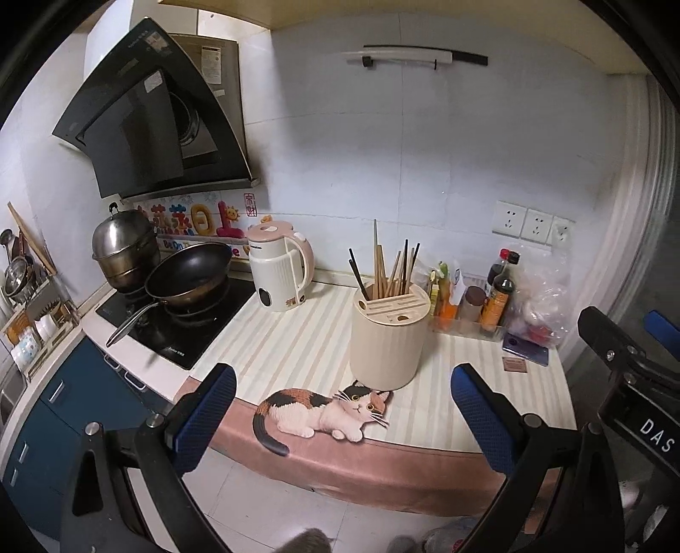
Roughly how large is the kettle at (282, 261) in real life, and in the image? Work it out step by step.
Physical size ≈ 26.3 cm
Edges: (272, 219), (293, 308)
Size in pixels = √((293 - 272)² + (308 - 219)²) = 91 px
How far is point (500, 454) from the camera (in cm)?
6.3
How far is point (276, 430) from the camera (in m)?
0.449
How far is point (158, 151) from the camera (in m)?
0.501
